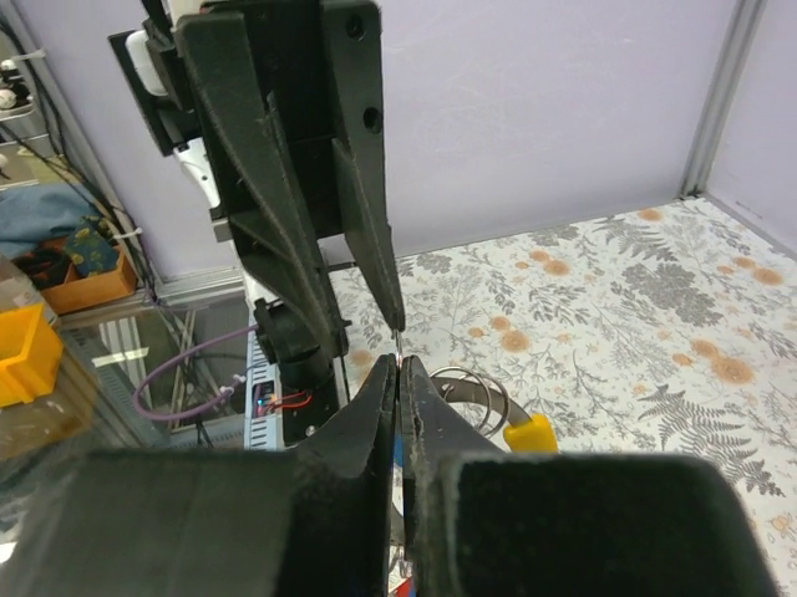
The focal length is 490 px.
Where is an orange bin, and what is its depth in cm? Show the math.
Position in the image: (31, 348)
Edge pixels: (31, 306), (31, 401)
Span in the image = 401 - 306 = 95 px
True span ≈ 13.4 cm
Distance from the camera = focal length * true span / span in the image = 490 * 13.4 / 95 = 69.1 cm
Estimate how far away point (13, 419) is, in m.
0.642
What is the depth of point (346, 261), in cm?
87.9
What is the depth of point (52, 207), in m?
0.888
